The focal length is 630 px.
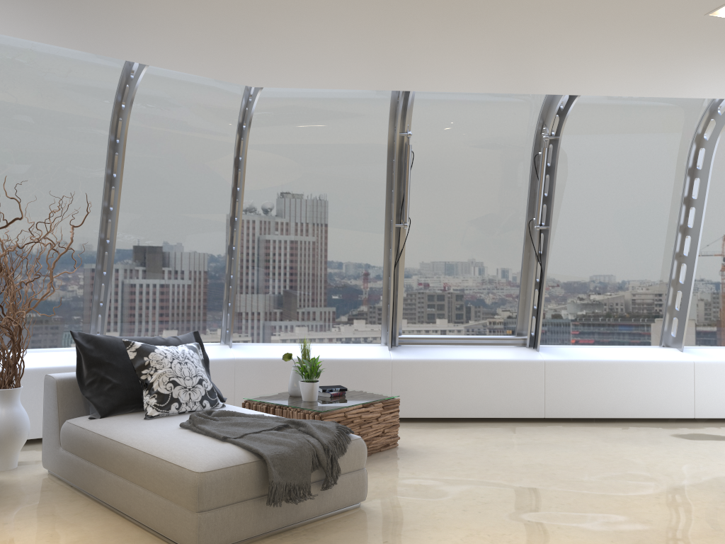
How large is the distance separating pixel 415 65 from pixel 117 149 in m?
2.70

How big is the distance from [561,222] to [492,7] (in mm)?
3373

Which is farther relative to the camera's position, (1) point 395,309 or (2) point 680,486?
(1) point 395,309

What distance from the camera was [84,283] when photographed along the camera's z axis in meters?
5.72

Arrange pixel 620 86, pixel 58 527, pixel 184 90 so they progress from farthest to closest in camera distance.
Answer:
pixel 184 90 → pixel 620 86 → pixel 58 527

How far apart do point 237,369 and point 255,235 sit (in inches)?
53.4

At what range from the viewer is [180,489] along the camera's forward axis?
3052 millimetres

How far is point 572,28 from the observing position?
12.6ft

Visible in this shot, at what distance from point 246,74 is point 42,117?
1845 millimetres

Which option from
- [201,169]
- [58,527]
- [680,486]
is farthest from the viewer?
[201,169]

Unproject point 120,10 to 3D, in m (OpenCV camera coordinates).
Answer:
(-1.40, -1.52, 3.65)

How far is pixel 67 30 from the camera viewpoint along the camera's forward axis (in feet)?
12.9

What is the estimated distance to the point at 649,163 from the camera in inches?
251

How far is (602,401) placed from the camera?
631 centimetres

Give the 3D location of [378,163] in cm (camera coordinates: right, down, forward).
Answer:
(16, -108, 628)

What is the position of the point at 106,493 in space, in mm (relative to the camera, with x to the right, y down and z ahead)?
(-1480, 1280, 3631)

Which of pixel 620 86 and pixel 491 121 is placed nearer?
pixel 620 86

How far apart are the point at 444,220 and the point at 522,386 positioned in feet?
6.03

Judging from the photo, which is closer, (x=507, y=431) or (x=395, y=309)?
(x=507, y=431)

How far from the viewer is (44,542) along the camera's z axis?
317 cm

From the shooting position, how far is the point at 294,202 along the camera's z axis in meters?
6.33

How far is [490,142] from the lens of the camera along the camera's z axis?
20.5 ft

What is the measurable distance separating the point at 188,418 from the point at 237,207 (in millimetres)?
2725
